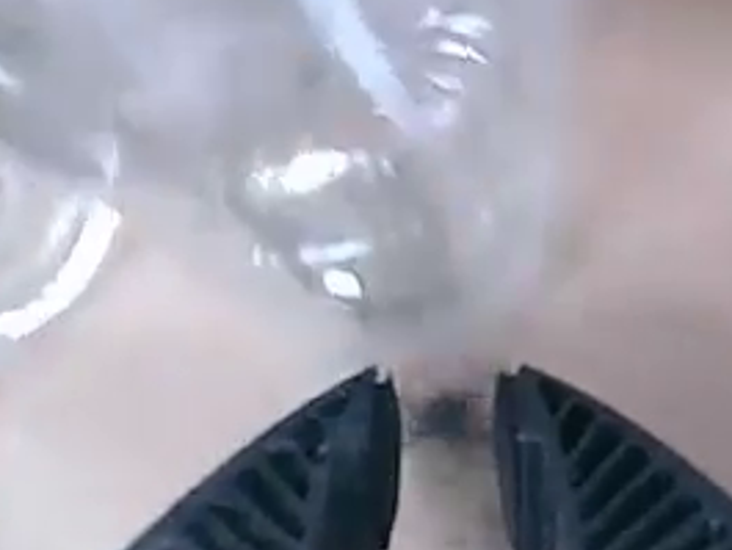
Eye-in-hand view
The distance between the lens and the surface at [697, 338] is 5.7 inches.
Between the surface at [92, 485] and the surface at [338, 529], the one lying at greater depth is the surface at [92, 485].
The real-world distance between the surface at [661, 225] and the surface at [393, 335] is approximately 1.4 inches.
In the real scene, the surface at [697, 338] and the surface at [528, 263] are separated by 0.9 inches, point to point.
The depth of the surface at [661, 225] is 5.8 inches.
